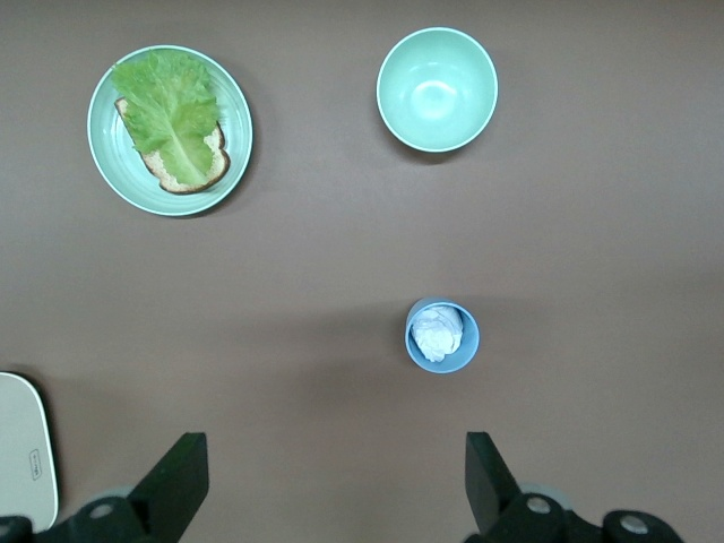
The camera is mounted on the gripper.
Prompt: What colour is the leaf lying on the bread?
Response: Bright green

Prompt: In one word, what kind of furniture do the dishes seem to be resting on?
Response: Table

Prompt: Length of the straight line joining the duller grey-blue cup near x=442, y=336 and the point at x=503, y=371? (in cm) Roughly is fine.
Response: 13

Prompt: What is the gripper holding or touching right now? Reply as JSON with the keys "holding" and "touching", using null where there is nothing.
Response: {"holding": null, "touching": null}

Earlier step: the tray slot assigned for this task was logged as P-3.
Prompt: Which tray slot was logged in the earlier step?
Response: The tray slot logged earlier was P-3.

